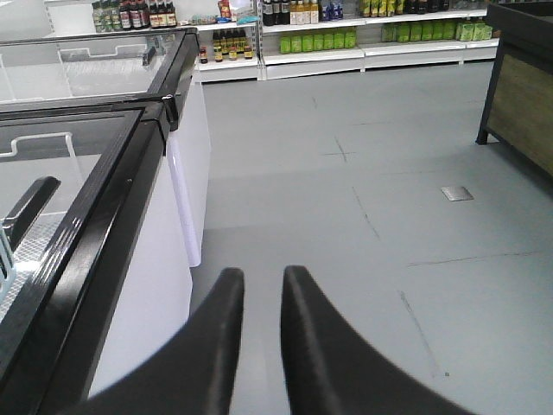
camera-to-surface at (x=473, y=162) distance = 2.3 metres
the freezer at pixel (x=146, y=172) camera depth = 0.7 metres
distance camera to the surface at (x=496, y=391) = 1.2 metres
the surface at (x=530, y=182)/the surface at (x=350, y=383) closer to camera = the surface at (x=350, y=383)
